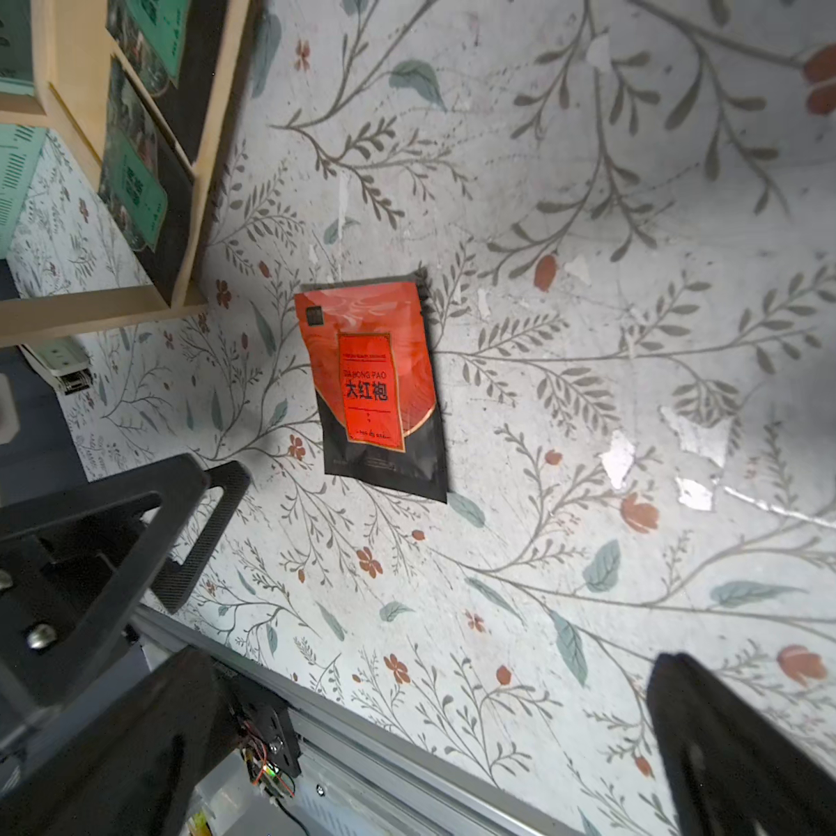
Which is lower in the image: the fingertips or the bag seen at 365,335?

the fingertips

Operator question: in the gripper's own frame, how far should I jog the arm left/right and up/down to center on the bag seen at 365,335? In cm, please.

left 3.2 cm; up 2.3 cm

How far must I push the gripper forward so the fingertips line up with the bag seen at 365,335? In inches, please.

5.4 in

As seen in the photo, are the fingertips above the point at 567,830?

yes

